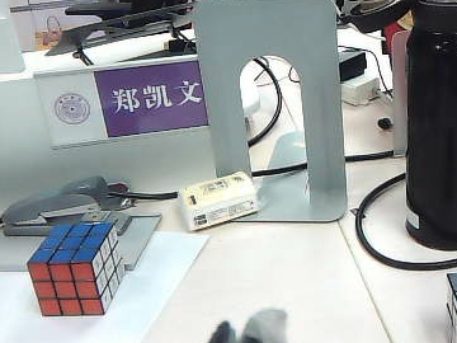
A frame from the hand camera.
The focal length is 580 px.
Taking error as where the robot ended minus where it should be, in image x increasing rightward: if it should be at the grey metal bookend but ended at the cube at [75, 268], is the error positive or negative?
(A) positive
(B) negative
(B)
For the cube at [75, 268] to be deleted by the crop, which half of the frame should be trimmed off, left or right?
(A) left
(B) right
(A)
